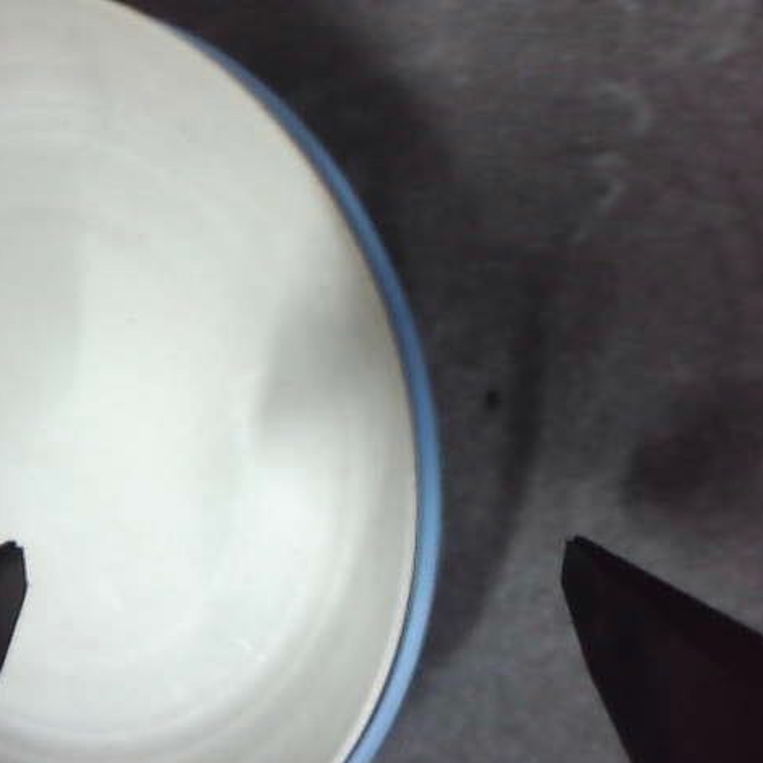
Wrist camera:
### Measure the sideways offset of the white plate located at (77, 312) from the jaws. Answer in inches.
Maybe 2.2 inches left.

### How far to go forward till I'm level with the white plate in inches?
2.9 inches in the pointing direction.

### In this camera frame, is the white plate above or below where the gripper is pointing, i.e. should it move up or down?
Head up to aim at the white plate.

